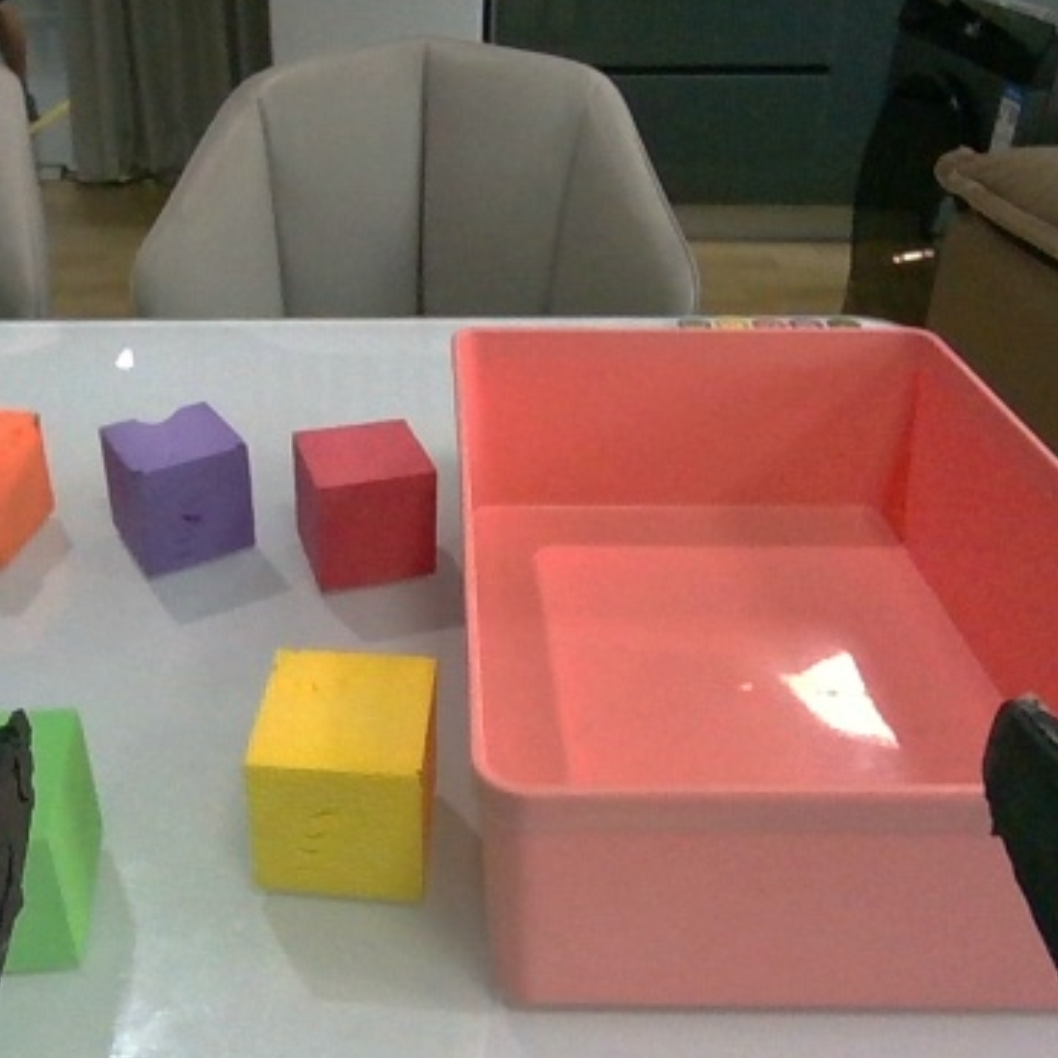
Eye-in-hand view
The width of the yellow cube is 6.2 centimetres.
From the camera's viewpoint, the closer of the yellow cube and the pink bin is the pink bin.
